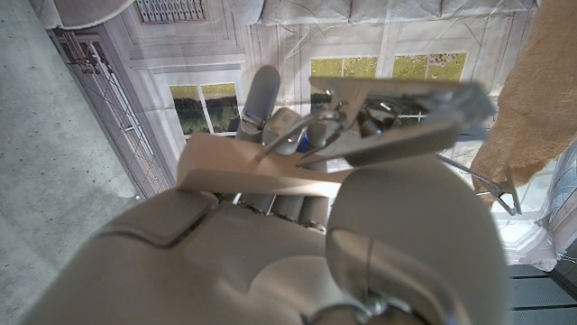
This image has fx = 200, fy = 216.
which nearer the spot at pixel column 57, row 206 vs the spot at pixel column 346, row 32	The spot at pixel column 346, row 32.
